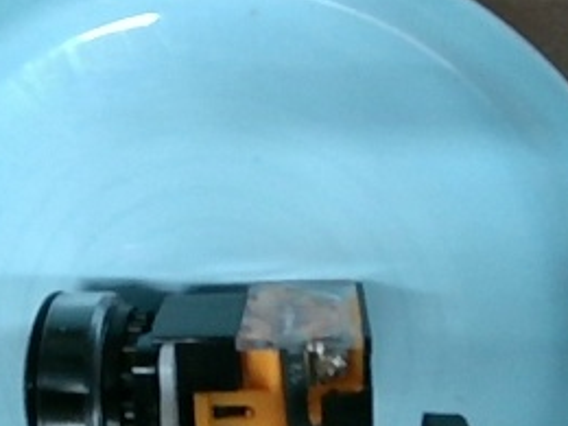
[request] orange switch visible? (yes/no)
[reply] Yes
